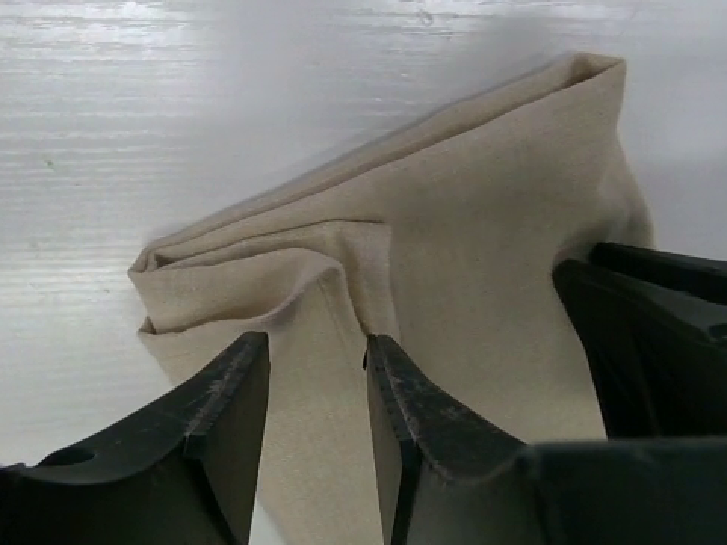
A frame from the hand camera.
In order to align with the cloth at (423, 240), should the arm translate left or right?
right
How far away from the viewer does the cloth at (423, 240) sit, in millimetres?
about 196 mm
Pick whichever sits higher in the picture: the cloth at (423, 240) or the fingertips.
the cloth at (423, 240)
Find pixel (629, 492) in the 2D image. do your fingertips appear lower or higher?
higher
